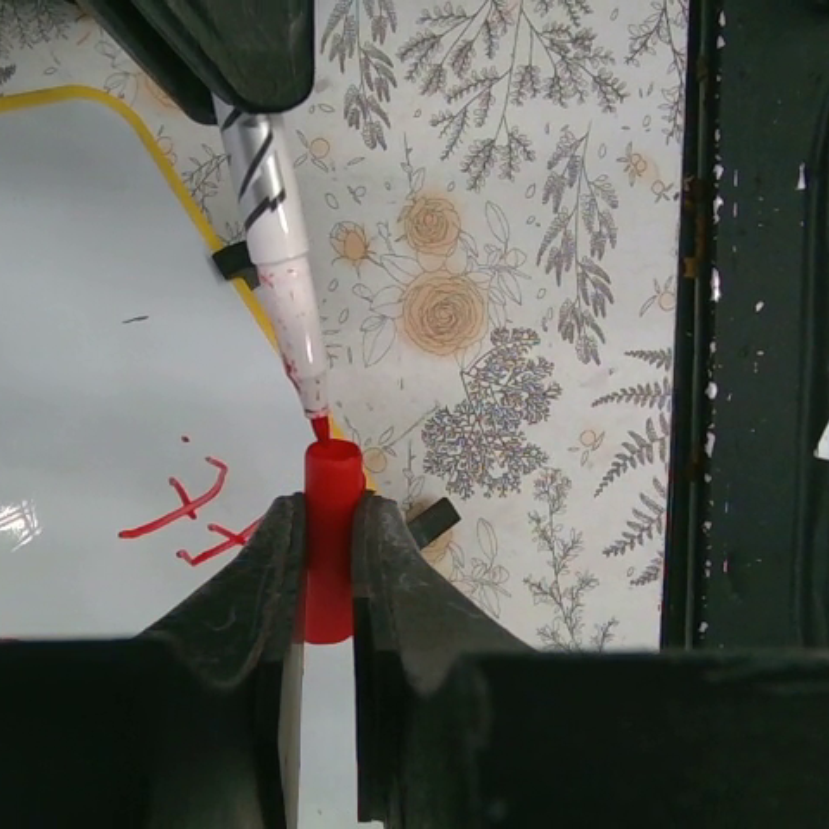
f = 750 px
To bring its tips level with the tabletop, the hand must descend 8 inches.
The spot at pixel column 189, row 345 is 2 inches above the tabletop.
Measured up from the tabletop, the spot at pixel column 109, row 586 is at 5 inches.
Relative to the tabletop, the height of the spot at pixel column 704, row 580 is 0 inches.
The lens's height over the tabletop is 14 inches.
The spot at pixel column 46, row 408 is 4 inches above the tabletop.
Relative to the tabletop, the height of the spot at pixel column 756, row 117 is 0 inches.
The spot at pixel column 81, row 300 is 3 inches above the tabletop.
